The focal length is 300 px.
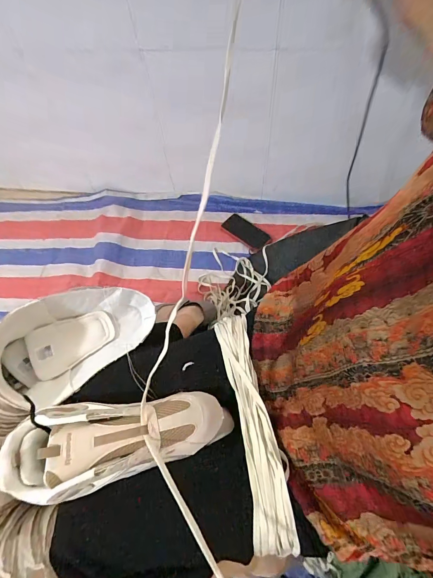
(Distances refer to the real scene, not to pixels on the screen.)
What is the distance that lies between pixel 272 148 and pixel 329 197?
0.274 meters

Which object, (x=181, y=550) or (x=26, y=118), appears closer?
(x=181, y=550)

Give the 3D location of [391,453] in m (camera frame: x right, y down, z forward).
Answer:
(0.128, 0.120, 0.218)

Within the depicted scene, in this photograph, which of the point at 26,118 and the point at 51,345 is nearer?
the point at 51,345

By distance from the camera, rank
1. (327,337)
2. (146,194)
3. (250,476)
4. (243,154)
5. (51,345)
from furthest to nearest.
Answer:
(146,194) > (243,154) > (51,345) > (250,476) > (327,337)

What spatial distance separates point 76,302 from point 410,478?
1.551 ft

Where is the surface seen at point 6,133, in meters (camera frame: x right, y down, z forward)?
(-0.653, -0.484, 0.928)

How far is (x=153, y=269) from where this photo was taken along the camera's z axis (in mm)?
902

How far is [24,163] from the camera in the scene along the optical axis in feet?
3.384

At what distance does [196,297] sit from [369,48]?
66.9cm

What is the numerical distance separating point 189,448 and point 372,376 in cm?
26.3

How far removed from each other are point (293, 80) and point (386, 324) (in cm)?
62.0

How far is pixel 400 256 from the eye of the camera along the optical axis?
22.1 cm

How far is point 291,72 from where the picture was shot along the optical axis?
610mm

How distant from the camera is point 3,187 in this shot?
1.090m

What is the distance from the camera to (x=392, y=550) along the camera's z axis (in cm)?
30.1

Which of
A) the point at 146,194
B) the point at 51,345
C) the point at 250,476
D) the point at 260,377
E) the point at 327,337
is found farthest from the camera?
the point at 146,194

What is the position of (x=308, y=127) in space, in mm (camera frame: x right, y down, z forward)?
(237, -415, 768)

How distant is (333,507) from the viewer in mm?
324

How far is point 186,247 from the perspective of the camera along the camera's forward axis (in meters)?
0.927

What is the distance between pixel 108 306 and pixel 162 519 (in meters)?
0.325

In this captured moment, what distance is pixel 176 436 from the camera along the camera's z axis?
37.8cm
